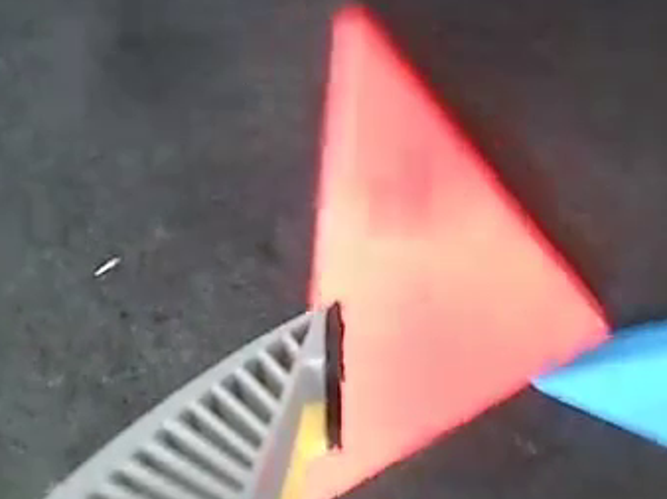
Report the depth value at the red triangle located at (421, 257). 5.5 inches.
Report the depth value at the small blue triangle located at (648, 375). 5.7 inches.
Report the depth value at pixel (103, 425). 6.3 inches.
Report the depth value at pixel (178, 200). 5.3 inches.
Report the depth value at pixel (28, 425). 6.3 inches.
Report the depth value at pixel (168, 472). 3.8 inches.
